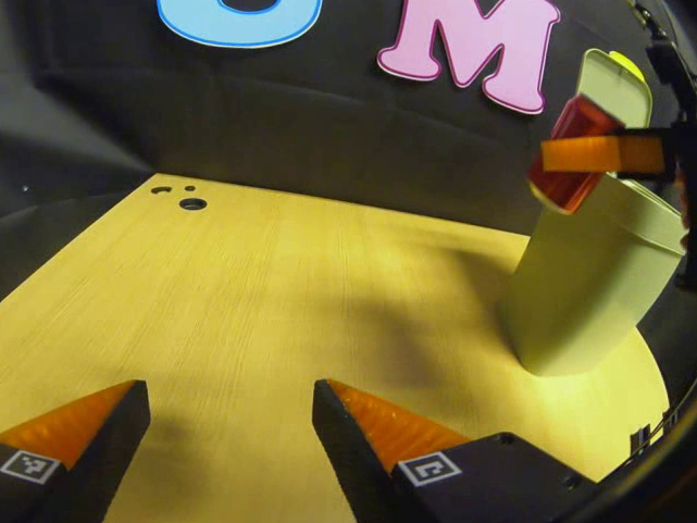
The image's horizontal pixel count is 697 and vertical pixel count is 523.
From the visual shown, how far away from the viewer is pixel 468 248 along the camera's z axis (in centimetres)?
72.4

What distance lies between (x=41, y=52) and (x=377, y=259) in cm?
78.3

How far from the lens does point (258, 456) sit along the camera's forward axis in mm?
248

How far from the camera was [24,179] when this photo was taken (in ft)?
1.455

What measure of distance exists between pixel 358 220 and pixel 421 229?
0.145 m

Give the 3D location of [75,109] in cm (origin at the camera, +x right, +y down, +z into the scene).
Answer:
(-50.9, -34.4, 46.0)

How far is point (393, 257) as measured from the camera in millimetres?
613

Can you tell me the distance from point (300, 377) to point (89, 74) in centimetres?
68.4

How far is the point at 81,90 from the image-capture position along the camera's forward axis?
44.1 centimetres

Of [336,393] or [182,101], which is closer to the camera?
[336,393]

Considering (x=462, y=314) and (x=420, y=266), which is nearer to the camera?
(x=462, y=314)

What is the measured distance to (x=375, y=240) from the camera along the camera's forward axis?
2.125ft

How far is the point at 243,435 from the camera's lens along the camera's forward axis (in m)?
0.262

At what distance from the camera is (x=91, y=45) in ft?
1.262

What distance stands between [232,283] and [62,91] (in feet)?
1.823

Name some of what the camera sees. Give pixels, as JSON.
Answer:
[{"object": "garbage bin", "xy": [592, 278]}]

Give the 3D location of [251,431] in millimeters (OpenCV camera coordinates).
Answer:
(-72, 173, 269)
